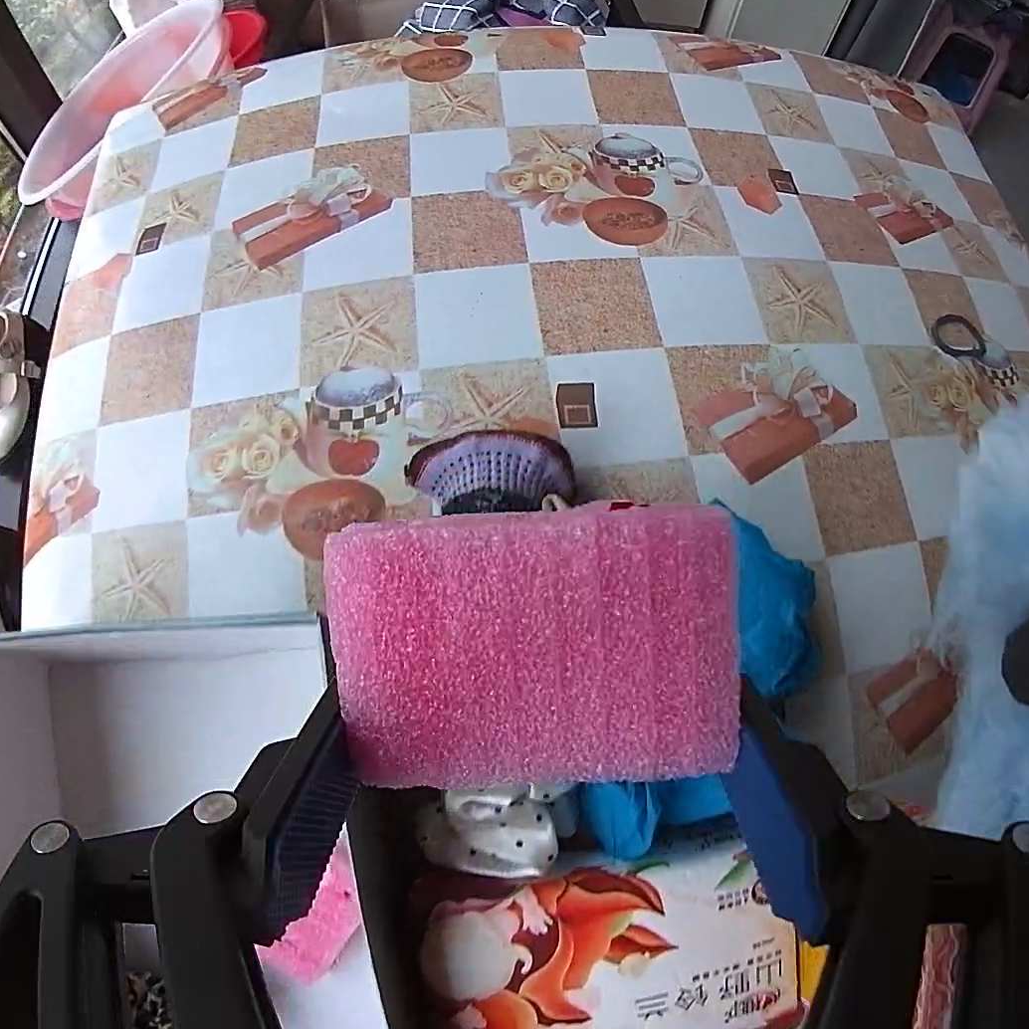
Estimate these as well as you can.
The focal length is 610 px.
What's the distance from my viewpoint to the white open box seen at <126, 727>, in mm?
Close to 250 mm.
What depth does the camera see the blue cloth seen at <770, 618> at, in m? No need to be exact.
Somewhere near 0.23 m.
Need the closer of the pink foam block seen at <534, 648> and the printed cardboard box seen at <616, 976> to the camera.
It looks like the pink foam block is nearer.
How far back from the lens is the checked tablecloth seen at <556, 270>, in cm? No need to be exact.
Maybe 33 cm.
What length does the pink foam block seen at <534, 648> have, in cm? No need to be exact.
Around 7 cm, longest side.
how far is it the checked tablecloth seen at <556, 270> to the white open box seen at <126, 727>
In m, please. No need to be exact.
~0.34 m
